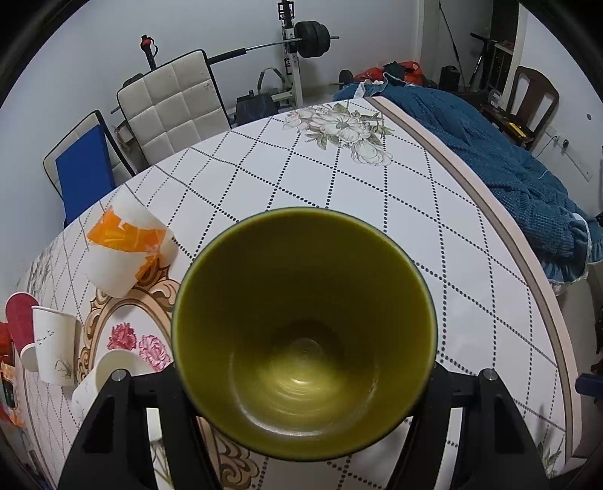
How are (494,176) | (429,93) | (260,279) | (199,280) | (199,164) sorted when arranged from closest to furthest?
(199,280) < (260,279) < (199,164) < (494,176) < (429,93)

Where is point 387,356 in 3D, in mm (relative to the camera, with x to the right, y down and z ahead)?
(33, 40, 80)

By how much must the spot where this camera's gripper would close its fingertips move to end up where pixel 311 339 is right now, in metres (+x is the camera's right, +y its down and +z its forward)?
(0.005, 0.010, -0.013)

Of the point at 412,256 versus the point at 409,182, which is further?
the point at 409,182

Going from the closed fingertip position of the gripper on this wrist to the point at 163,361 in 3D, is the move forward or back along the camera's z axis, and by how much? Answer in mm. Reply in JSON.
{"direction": "forward", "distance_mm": 28}

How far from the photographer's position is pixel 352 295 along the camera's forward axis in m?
0.093

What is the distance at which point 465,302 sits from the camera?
160 millimetres

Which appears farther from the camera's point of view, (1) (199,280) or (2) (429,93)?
(2) (429,93)

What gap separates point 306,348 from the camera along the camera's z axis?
11.6cm

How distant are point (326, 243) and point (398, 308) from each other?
0.114ft

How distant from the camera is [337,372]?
0.106m

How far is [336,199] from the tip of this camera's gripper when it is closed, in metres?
0.133

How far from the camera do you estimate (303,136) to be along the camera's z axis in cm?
28.3

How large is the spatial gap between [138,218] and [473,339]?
0.980 feet

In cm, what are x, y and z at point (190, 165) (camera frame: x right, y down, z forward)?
(-15.9, -12.7, 28.1)

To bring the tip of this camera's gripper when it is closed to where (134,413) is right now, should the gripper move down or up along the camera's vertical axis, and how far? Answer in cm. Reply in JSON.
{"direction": "down", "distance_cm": 2.2}

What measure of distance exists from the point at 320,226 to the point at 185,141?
0.998m

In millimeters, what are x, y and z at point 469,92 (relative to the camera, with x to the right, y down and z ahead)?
(1923, -1887, 1641)

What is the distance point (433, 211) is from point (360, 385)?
191 millimetres

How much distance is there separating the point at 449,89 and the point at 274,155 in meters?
3.043

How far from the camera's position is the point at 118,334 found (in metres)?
0.172

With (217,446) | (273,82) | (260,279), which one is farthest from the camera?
(273,82)

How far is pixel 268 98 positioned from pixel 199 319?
187.7cm

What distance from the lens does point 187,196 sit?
24.9cm

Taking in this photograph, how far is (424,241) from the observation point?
7.56 inches

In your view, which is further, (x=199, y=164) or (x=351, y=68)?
(x=351, y=68)

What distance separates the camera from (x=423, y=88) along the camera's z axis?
40.46 inches
